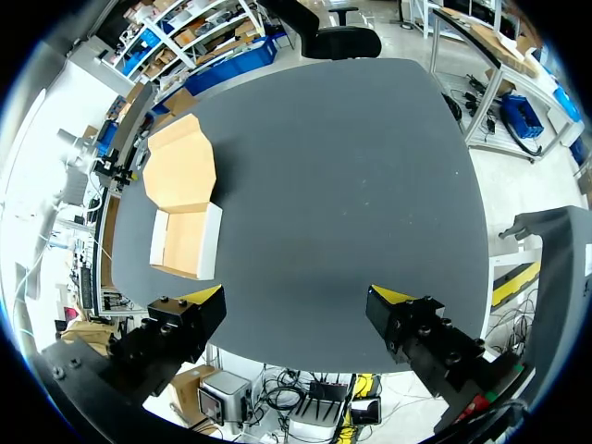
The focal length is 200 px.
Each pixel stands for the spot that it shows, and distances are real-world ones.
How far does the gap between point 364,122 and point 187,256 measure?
45.8 cm

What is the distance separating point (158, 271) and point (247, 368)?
0.916 metres

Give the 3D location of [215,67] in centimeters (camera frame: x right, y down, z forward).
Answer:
(-99.9, -186.8, 161.9)

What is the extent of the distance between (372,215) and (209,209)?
0.931 ft

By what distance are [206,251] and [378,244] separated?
29.3cm

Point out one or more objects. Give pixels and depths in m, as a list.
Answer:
- box (186,239): 0.388 m

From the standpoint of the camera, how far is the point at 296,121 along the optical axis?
1.201 feet

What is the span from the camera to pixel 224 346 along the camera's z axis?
0.302 metres

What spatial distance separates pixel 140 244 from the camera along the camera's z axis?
465 mm

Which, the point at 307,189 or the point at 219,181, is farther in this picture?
the point at 219,181

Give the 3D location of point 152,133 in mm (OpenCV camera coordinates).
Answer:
(-673, -409, 639)

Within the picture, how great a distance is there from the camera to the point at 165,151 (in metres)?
0.342

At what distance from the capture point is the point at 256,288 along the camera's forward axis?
30.9 centimetres

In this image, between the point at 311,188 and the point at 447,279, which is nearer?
the point at 447,279

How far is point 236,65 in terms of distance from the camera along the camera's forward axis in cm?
163.1

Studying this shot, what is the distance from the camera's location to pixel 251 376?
889 mm

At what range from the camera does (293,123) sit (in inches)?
14.46

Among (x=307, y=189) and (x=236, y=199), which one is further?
(x=236, y=199)
